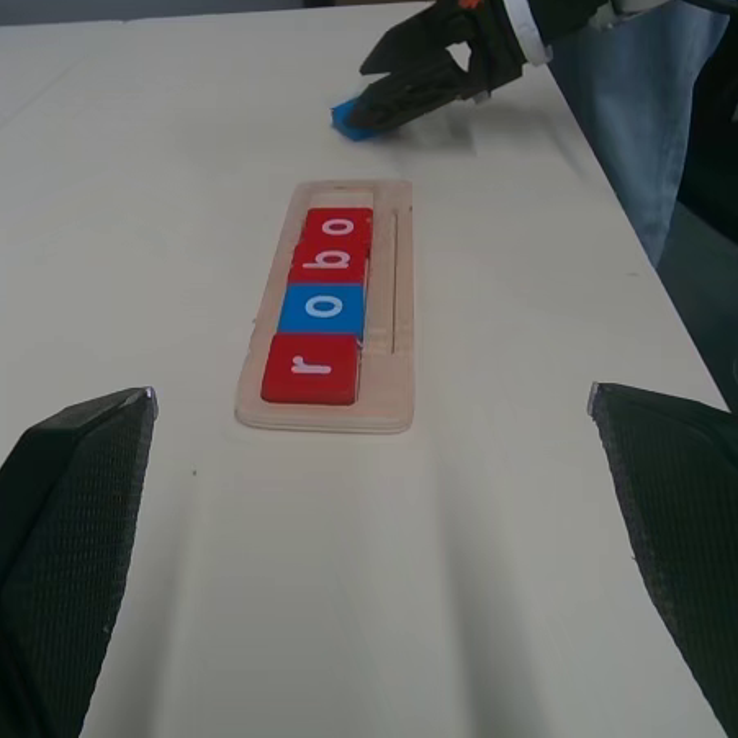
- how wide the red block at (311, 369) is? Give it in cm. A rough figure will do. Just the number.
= 3
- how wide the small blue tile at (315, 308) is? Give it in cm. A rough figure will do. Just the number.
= 3
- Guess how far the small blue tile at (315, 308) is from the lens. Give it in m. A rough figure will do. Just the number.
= 0.22
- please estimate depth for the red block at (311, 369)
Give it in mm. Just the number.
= 201
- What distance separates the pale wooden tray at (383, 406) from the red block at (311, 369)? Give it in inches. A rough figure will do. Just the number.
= 1
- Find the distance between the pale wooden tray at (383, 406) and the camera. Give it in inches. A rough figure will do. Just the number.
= 8
